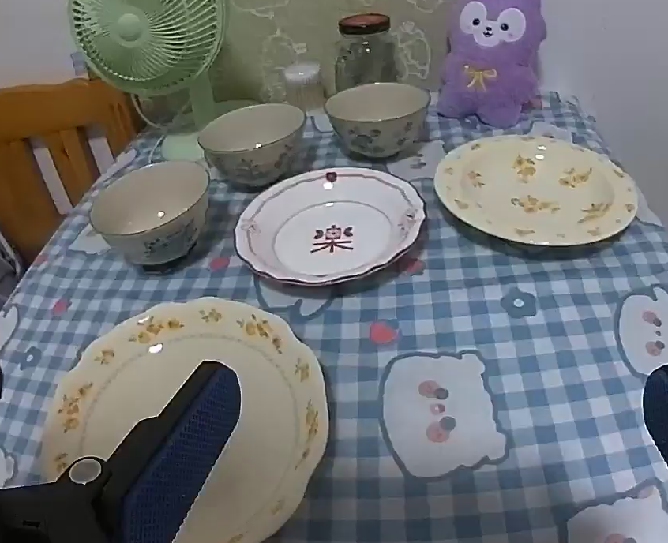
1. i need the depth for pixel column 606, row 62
Around 25.0 in
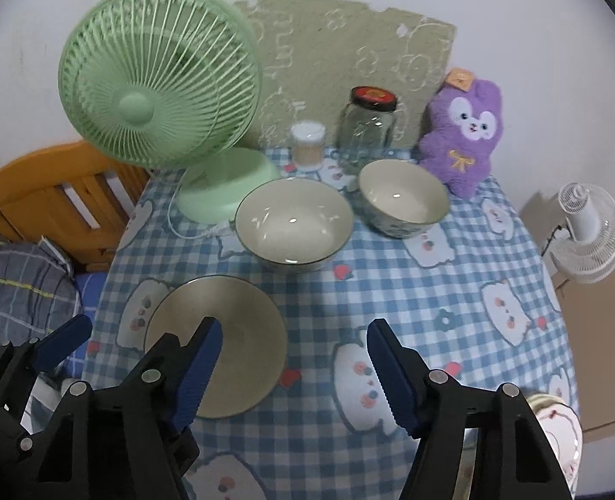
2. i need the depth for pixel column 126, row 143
Around 8.0 in
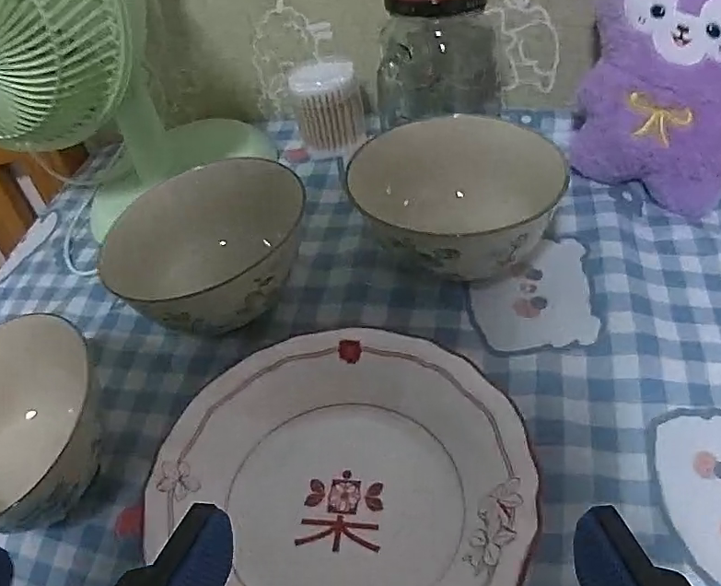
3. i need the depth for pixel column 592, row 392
Around 10.9 in
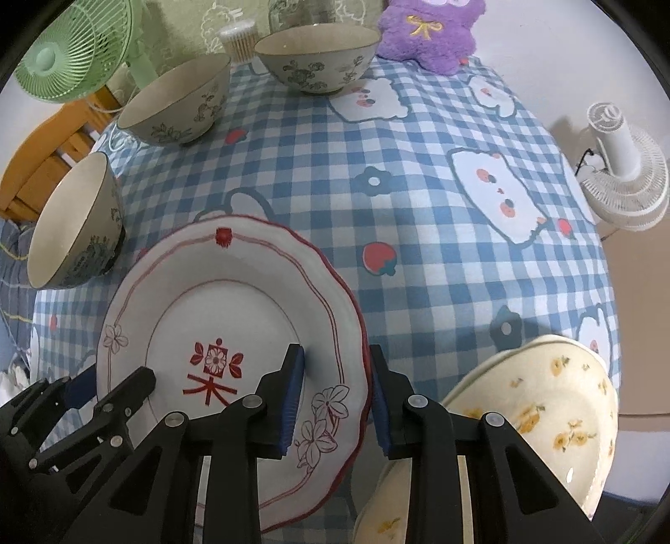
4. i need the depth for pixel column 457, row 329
Around 5.8 in
